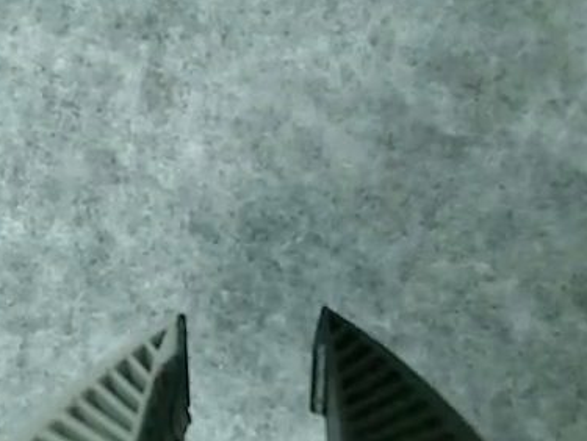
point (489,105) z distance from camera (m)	0.140
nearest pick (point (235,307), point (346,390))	point (346,390)
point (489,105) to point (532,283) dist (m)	0.036
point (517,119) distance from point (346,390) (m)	0.067
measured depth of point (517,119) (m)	0.141
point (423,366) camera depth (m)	0.143
